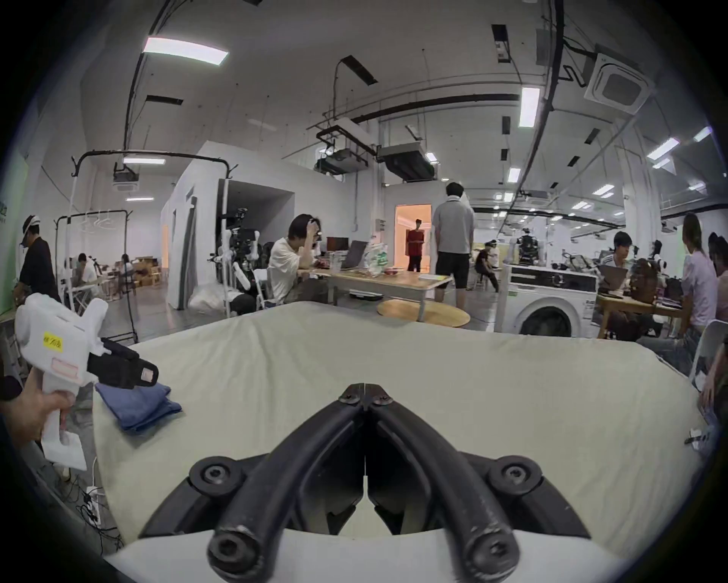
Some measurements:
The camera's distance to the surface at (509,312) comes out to 3.4 feet.
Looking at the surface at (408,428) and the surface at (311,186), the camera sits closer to the surface at (408,428).
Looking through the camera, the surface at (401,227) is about 20.9 feet away.
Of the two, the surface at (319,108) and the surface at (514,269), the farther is the surface at (319,108).
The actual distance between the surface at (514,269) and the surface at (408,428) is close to 4.1 feet.
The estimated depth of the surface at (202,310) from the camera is 8.6 feet.
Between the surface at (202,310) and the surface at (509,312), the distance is 11.8 feet.
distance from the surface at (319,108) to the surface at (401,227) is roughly 14.0 feet
